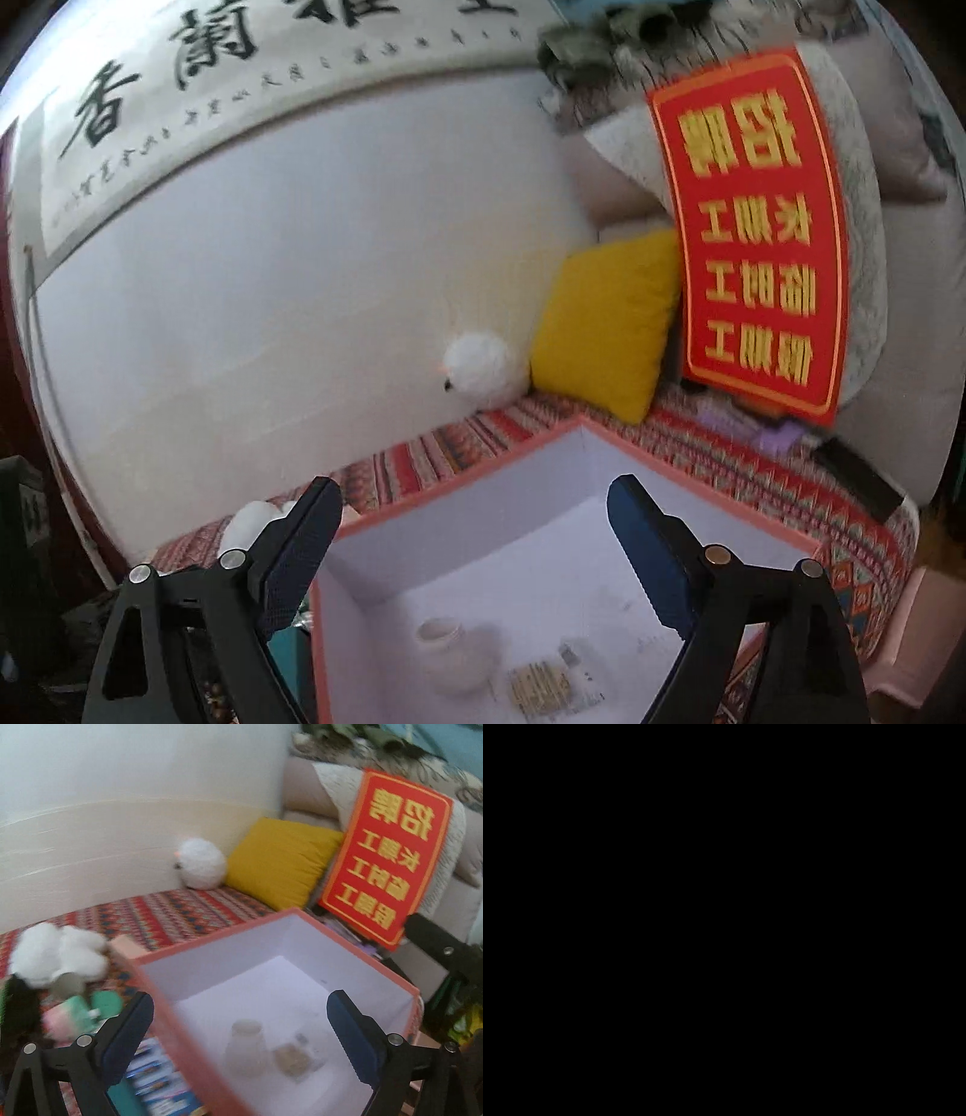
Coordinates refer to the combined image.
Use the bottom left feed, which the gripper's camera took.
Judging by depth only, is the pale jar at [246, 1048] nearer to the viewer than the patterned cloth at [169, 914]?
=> yes
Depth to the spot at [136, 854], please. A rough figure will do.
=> 643 millimeters
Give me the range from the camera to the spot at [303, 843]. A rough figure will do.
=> 718 millimeters
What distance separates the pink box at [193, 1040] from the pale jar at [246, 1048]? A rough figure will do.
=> 150 millimeters
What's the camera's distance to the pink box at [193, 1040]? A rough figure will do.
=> 184 millimeters
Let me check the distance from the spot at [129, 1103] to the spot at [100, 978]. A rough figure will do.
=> 235 millimeters
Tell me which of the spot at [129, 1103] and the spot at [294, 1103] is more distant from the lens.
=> the spot at [294, 1103]
